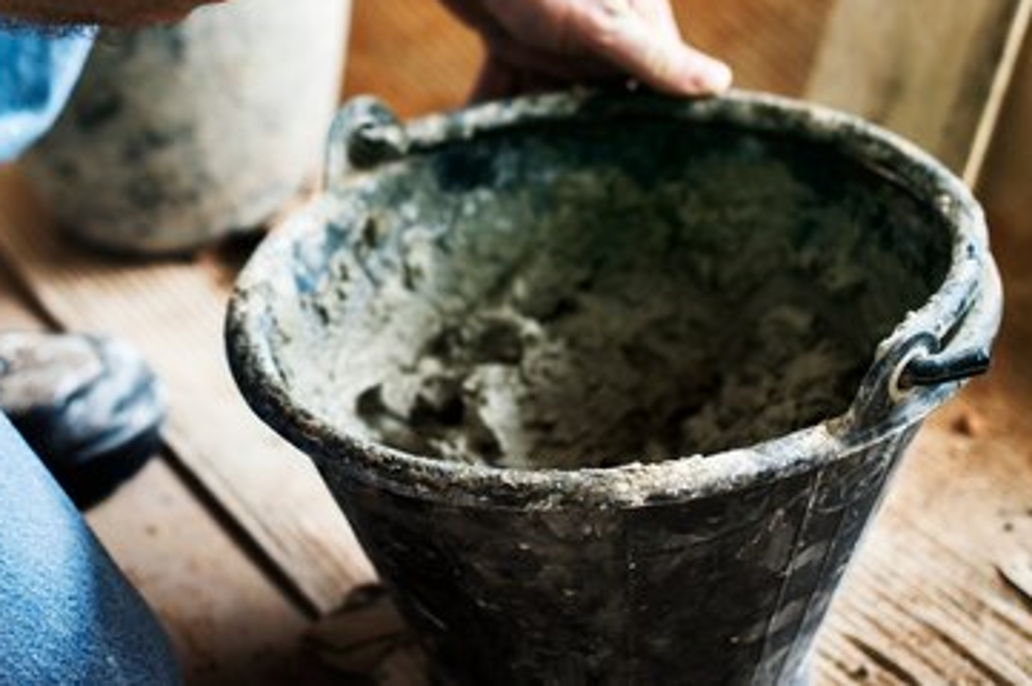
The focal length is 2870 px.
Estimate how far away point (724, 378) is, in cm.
119.9
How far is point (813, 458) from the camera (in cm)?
100.5
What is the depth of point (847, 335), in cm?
117.2
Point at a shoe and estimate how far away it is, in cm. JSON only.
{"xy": [75, 404], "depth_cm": 132.0}
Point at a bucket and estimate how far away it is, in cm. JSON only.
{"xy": [207, 110], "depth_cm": 152.1}
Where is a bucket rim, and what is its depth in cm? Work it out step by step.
Pixel: (633, 478)
Edges: (227, 335), (993, 278)
Apparent size = √((993 - 227)² + (335 - 278)²) = 768 px
True size ≈ 28.1 cm
Distance = focal length × true size / apparent size = 2870 × 28.1 / 768 = 105.0 cm
